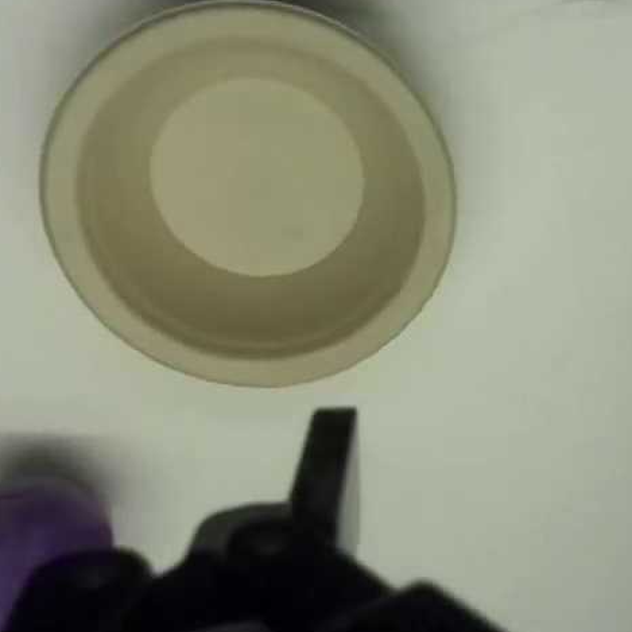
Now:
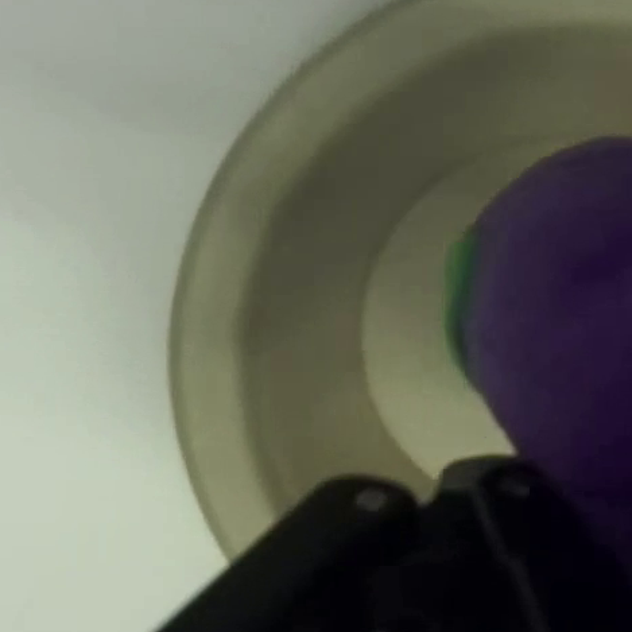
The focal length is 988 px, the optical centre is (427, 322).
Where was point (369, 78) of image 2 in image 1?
[116, 78]
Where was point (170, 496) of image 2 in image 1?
[70, 288]
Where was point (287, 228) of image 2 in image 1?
[93, 152]
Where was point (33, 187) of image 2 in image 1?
out of view
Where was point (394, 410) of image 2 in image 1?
[180, 230]
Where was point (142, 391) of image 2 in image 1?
[42, 235]
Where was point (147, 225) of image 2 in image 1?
[25, 148]
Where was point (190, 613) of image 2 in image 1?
on the gripper
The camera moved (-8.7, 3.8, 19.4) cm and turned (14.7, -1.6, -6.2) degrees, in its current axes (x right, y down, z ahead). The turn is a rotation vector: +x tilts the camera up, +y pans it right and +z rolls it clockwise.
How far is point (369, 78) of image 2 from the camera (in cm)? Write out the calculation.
Same point in image 1: (116, 78)
Lens distortion: small
Without the rotation = (116, 78) rotated by (-14.7, 1.6, 6.2) degrees = (169, 308)
Parallax in y = 308 - 78 = 230 px
Pixels from centre = 308 - 322 = -14 px
Depth = (focal length · move down - pixels from centre · move ahead) / parallax = (988 · 3.8 - (-14) · 19.4) / 230 = (3754.4 - (-271.6)) / 230 = 4026 / 230 = 17.5 cm
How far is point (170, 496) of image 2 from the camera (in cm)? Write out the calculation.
Same point in image 1: (70, 288)
Lens distortion: small
Without the rotation = (70, 288) rotated by (-14.7, 1.6, 6.2) degrees = (86, 506)
Parallax in x = 86 - 170 = -84 px
Pixels from centre = 86 - 427 = -341 px
Depth = (focal length · move right - pixels from centre · move ahead) / parallax = (988 · (-8.7) - (-341) · 19.4) / (-84) = (-8595.6 - (-6615.4)) / (-84) = -1980.2 / (-84) = 23.6 cm
